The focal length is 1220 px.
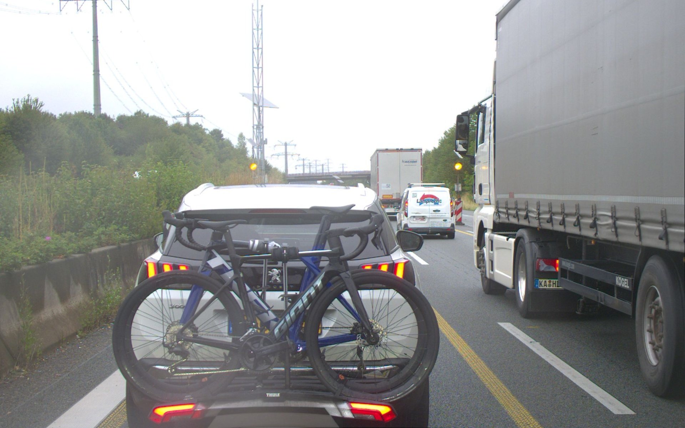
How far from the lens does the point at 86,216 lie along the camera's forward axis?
55.4 ft

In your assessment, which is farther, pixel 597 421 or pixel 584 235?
pixel 584 235

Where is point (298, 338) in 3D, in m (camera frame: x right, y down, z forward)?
(-0.22, 0.65, 6.23)

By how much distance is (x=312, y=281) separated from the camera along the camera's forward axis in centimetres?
640

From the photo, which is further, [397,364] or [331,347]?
[397,364]

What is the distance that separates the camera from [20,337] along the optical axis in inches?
413

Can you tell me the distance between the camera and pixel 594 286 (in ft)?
40.1

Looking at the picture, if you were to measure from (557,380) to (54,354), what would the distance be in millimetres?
4543

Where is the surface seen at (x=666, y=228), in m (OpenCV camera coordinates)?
(2.38, 0.14, 8.90)

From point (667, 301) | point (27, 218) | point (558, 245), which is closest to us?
point (667, 301)

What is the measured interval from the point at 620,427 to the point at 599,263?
19.5ft

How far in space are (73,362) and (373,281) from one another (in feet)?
17.4

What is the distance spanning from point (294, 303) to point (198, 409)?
0.79 meters

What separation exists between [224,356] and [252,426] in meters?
0.37

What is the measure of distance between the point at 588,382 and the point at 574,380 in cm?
11

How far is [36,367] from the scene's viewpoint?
1023 cm

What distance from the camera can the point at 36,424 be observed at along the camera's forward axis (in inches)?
322

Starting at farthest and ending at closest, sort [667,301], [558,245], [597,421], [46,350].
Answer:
[558,245] > [46,350] > [667,301] > [597,421]

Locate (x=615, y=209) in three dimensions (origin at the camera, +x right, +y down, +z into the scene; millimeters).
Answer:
(2322, -3, 10324)

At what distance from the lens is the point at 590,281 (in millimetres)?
12222

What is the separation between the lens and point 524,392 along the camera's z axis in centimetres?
936

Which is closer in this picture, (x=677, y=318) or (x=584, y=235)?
(x=677, y=318)

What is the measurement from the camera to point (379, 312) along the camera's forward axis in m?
6.79
